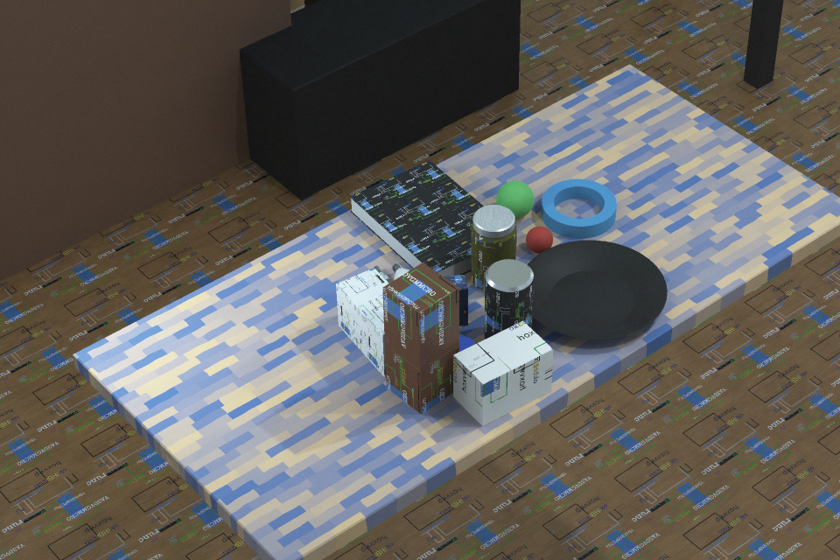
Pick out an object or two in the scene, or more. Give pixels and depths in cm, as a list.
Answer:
- ball [539, 239]: 273.3 cm

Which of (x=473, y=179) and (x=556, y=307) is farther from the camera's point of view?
(x=473, y=179)

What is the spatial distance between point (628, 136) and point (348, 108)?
1402 millimetres

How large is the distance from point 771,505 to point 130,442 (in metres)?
1.274

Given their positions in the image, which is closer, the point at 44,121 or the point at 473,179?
the point at 473,179

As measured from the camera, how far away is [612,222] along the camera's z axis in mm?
2802

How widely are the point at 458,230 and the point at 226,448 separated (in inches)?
20.16

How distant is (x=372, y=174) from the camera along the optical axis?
4403 millimetres

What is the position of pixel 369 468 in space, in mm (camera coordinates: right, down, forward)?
(-66, 246, 2448)

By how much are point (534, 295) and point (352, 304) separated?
274mm

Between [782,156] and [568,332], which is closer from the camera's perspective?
[568,332]

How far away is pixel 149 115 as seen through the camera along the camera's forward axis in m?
4.168

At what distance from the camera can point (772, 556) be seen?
352.5 cm

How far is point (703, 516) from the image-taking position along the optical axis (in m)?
3.602

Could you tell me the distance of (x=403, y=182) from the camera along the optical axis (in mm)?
2843

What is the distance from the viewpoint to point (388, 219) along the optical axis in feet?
9.117

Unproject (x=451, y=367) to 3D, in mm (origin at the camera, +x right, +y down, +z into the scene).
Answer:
(43, 117, 2513)

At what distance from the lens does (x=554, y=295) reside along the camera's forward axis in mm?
2686
